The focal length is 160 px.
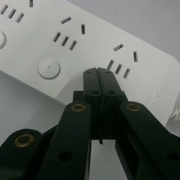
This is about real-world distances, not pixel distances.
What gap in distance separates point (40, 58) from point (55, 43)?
0.050ft

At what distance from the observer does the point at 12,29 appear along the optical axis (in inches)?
4.34

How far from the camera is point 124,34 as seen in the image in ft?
0.39

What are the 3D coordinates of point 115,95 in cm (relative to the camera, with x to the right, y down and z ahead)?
(1.2, 0.3, 8.0)

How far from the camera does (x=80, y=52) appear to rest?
0.11 m

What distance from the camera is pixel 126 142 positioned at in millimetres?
72

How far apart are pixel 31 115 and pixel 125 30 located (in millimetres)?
114

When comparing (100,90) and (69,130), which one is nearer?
(69,130)

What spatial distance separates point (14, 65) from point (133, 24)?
0.11 m

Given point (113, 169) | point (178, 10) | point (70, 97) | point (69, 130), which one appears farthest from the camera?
point (178, 10)

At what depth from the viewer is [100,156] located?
0.13m

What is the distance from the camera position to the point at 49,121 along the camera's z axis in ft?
0.44

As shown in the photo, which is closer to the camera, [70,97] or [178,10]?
[70,97]

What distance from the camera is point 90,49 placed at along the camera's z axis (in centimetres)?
11.4

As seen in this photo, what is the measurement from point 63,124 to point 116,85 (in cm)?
3.6

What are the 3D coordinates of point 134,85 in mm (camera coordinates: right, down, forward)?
(31, -3, 113)

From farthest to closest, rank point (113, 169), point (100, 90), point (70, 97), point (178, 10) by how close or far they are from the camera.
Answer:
point (178, 10), point (113, 169), point (70, 97), point (100, 90)

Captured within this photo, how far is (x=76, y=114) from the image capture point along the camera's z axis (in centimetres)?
7.0

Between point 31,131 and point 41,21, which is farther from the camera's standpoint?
point 41,21

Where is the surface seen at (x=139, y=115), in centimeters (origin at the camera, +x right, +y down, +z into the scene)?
(2.1, 1.1, 7.1)

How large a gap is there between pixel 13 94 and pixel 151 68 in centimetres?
10.9

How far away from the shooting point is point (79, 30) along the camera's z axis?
11.5 centimetres
